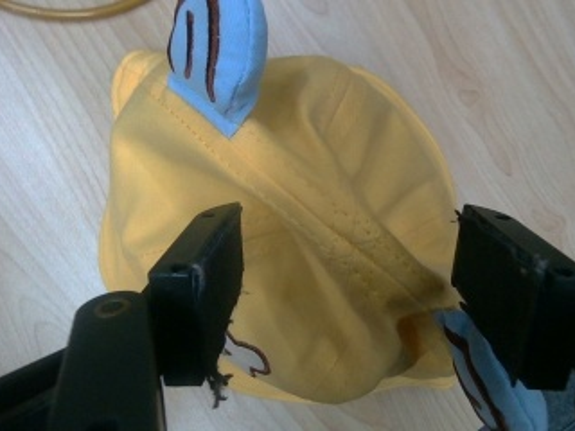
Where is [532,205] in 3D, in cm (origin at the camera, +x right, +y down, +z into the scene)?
(16.5, -0.7, 25.2)

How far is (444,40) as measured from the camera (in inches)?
9.68

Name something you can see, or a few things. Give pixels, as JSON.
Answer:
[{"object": "yellow hat", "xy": [308, 207]}]

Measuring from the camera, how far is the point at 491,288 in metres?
0.081

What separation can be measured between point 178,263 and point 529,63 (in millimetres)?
282

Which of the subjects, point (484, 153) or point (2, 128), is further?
point (484, 153)

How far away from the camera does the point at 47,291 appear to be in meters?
0.212

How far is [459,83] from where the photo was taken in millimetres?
247

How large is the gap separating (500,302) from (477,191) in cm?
19.0

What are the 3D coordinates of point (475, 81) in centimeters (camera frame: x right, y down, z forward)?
(12.3, -8.8, 24.8)

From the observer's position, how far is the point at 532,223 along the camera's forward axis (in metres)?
0.252

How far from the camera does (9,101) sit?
21.2cm

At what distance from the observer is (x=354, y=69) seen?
234 mm

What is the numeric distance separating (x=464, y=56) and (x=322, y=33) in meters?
0.095

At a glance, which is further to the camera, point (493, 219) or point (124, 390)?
point (493, 219)

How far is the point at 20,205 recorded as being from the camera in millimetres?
212

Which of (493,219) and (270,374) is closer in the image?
(493,219)

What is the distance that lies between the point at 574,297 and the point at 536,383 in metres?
0.019
